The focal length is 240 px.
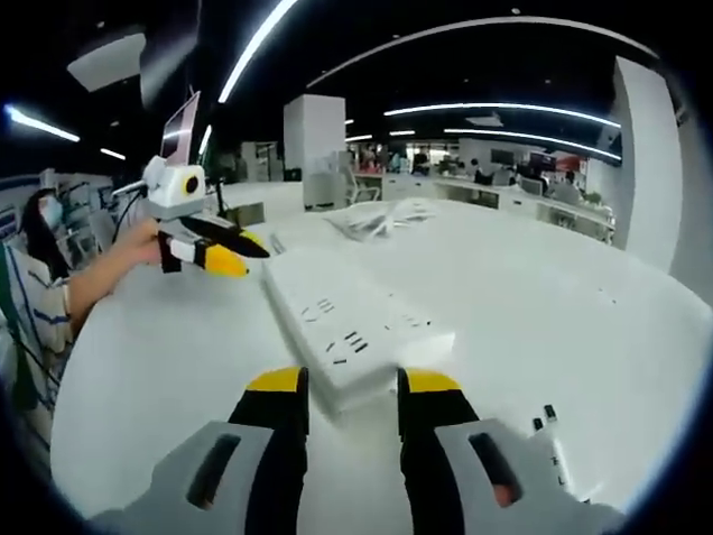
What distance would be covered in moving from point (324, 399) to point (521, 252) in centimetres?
42.6

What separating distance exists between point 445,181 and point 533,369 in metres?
2.928

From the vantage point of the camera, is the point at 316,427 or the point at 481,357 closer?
the point at 316,427

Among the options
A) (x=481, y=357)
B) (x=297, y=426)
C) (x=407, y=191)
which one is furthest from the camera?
(x=407, y=191)

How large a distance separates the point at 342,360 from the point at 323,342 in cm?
2.1

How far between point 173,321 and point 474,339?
0.290m

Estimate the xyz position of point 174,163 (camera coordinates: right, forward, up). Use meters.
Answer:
(-0.602, 0.558, 0.347)

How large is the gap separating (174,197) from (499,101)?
16.727ft

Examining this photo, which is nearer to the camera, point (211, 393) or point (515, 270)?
point (211, 393)

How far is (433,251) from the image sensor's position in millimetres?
365

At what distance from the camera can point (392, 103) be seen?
14.199ft

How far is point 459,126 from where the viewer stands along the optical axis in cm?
408.2

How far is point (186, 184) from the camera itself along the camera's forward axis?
225mm

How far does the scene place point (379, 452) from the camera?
0.096m

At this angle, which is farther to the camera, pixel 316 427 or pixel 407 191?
pixel 407 191

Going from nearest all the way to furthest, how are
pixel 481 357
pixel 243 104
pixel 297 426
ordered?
pixel 297 426 < pixel 481 357 < pixel 243 104

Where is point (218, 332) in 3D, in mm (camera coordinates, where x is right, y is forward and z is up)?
(-124, 182, -59)

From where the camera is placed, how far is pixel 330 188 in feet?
13.210

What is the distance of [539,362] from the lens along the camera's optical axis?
138mm

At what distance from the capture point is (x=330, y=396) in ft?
0.396

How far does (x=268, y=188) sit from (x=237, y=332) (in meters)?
2.150

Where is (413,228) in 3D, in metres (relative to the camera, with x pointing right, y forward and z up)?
(0.122, 0.499, 0.085)

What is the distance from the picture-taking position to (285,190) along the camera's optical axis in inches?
83.91
